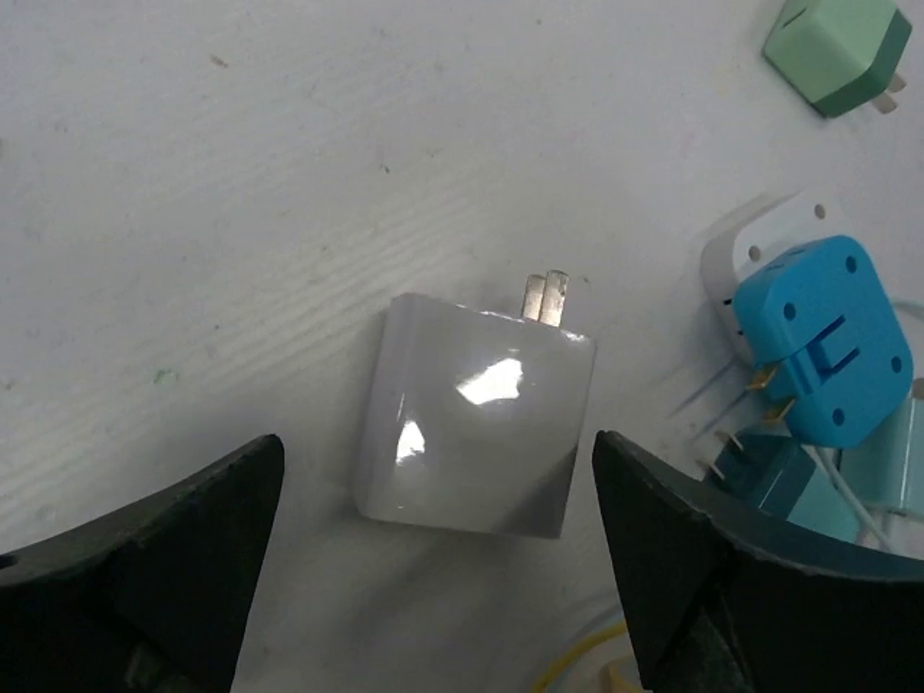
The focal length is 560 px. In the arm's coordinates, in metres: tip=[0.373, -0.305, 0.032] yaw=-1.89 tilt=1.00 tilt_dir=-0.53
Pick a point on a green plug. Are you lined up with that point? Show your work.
Green plug: pixel (838, 49)
Spot straight below the gripper: (440, 444)
Offset right in the image ~ 0.157 m
Offset up in the image ~ 0.150 m
Image right, in the arm's axes = (cos(yaw), sin(yaw)) = (cos(-1.89), sin(-1.89)) = (-0.314, -0.949)
Image up, in the arm's axes = (-sin(yaw), cos(yaw)) = (0.949, -0.314)
Move = offset right * image right + offset up * image up = 0.157 * (-0.314, -0.949) + 0.150 * (0.949, -0.314) = (0.093, -0.196) m
New position = tip + move = (0.373, -0.305) + (0.093, -0.196) = (0.466, -0.501) m
Distance to move = sqrt(0.093**2 + (-0.196)**2) = 0.217 m
Lined up (within 0.02 m)? 0.217 >= 0.02, so no
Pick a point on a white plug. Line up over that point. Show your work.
White plug: pixel (484, 412)
Spot straight below the gripper: (440, 444)
Offset right in the image ~ 0.009 m
Offset up in the image ~ 0.008 m
Image right, in the arm's axes = (cos(yaw), sin(yaw)) = (cos(-1.89), sin(-1.89)) = (-0.314, -0.949)
Image up, in the arm's axes = (-sin(yaw), cos(yaw)) = (0.949, -0.314)
Move = offset right * image right + offset up * image up = 0.009 * (-0.314, -0.949) + 0.008 * (0.949, -0.314) = (0.005, -0.011) m
New position = tip + move = (0.373, -0.305) + (0.005, -0.011) = (0.378, -0.316) m
Distance to move = sqrt(0.005**2 + (-0.011)**2) = 0.012 m
Lined up already (within 0.02 m)? 0.012 < 0.02, so yes
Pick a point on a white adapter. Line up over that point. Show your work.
White adapter: pixel (751, 246)
Spot straight below the gripper: (440, 444)
Offset right in the image ~ 0.115 m
Offset up in the image ~ 0.069 m
Image right, in the arm's axes = (cos(yaw), sin(yaw)) = (cos(-1.89), sin(-1.89)) = (-0.314, -0.949)
Image up, in the arm's axes = (-sin(yaw), cos(yaw)) = (0.949, -0.314)
Move = offset right * image right + offset up * image up = 0.115 * (-0.314, -0.949) + 0.069 * (0.949, -0.314) = (0.029, -0.131) m
New position = tip + move = (0.373, -0.305) + (0.029, -0.131) = (0.402, -0.436) m
Distance to move = sqrt(0.029**2 + (-0.131)**2) = 0.134 m
Lined up already (within 0.02 m)? 0.134 >= 0.02, so no
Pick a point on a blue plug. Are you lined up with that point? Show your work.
Blue plug: pixel (823, 340)
Spot straight below the gripper: (440, 444)
Offset right in the image ~ 0.128 m
Offset up in the image ~ 0.033 m
Image right, in the arm's axes = (cos(yaw), sin(yaw)) = (cos(-1.89), sin(-1.89)) = (-0.314, -0.949)
Image up, in the arm's axes = (-sin(yaw), cos(yaw)) = (0.949, -0.314)
Move = offset right * image right + offset up * image up = 0.128 * (-0.314, -0.949) + 0.033 * (0.949, -0.314) = (-0.009, -0.132) m
New position = tip + move = (0.373, -0.305) + (-0.009, -0.132) = (0.364, -0.437) m
Distance to move = sqrt((-0.009)**2 + (-0.132)**2) = 0.132 m
Lined up (within 0.02 m)? 0.132 >= 0.02, so no
